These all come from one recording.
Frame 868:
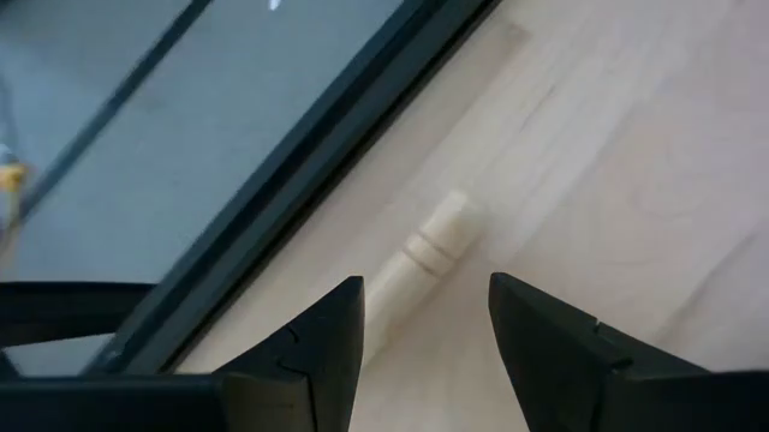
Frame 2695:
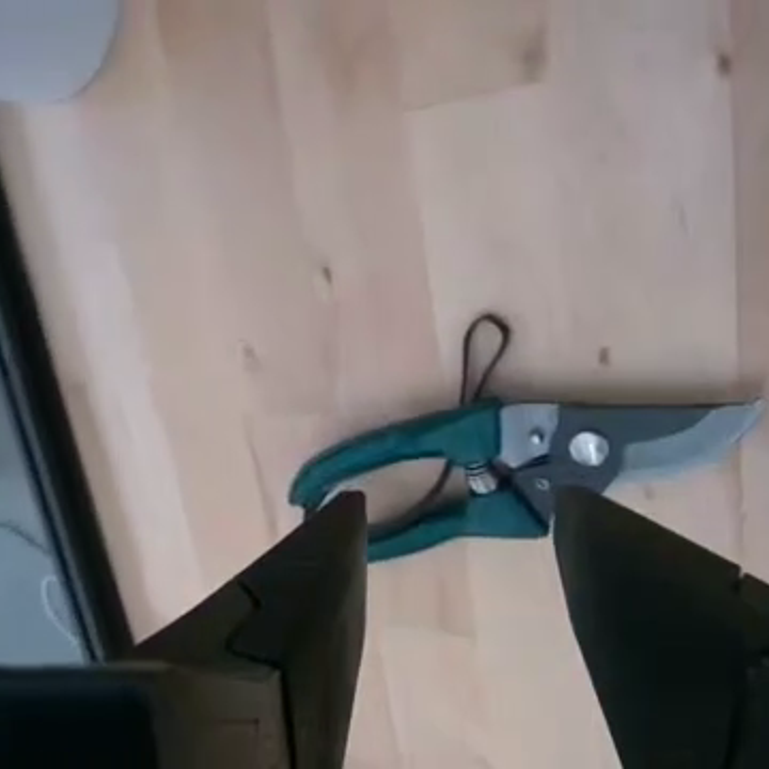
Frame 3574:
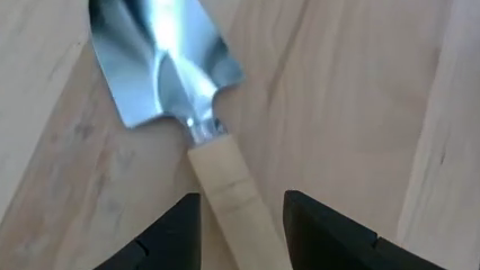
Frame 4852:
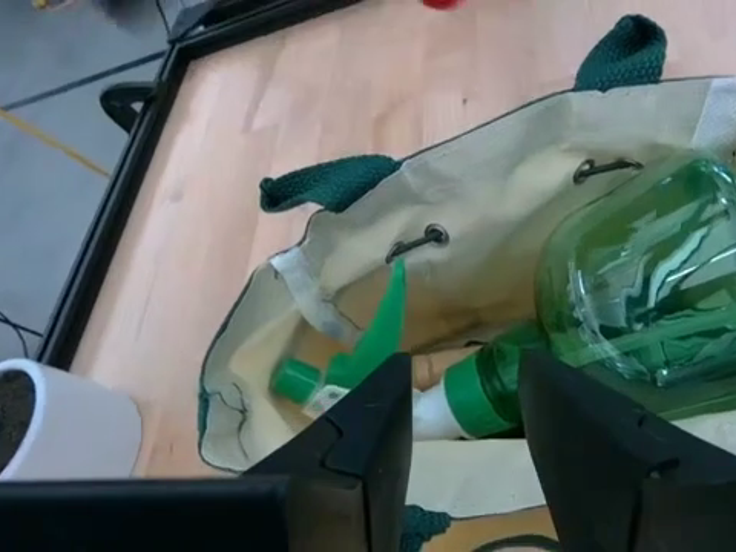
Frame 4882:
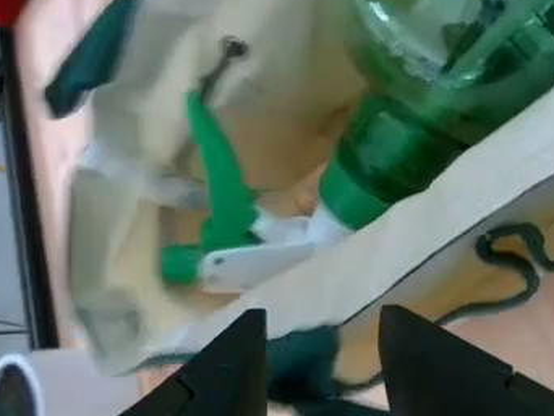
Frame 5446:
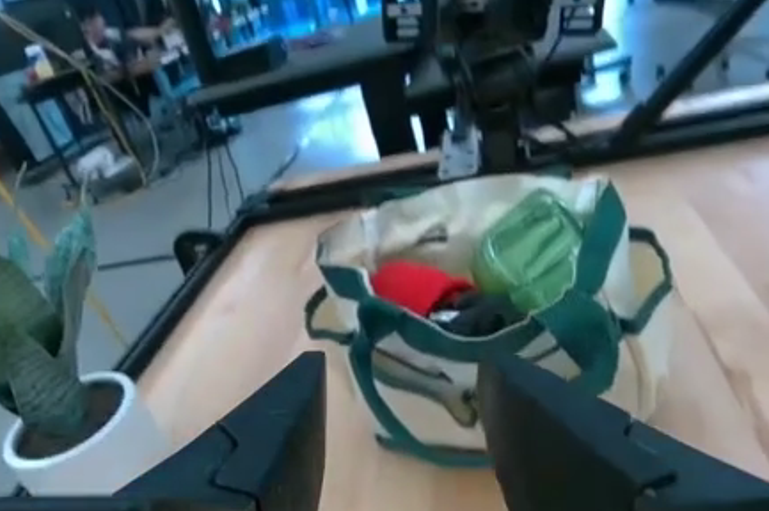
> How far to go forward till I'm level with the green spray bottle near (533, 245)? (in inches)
8.2 in
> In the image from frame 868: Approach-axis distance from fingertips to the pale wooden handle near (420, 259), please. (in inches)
1.0 in
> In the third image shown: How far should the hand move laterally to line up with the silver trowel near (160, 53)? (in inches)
1.1 in left
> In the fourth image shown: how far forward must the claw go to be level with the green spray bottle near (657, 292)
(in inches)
2.2 in
